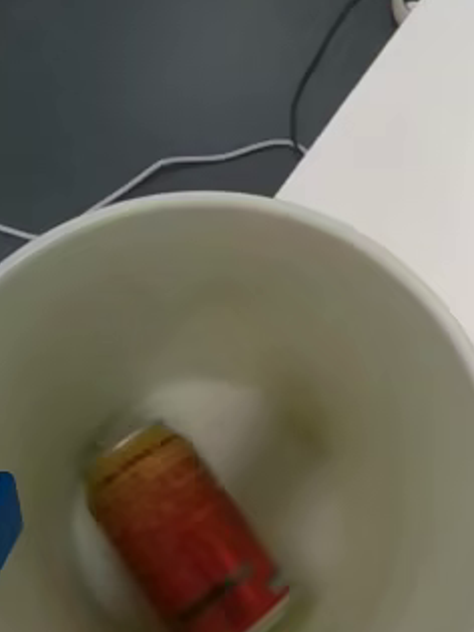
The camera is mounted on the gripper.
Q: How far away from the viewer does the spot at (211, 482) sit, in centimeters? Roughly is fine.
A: Around 39 cm.
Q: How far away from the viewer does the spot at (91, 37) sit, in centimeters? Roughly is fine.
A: Around 146 cm.
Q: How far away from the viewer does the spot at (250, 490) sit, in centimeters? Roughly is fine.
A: Around 45 cm.
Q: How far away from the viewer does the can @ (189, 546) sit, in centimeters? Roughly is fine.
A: Around 36 cm.
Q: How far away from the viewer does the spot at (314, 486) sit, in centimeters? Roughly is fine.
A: Around 44 cm.
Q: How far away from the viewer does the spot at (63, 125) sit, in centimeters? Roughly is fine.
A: Around 141 cm.
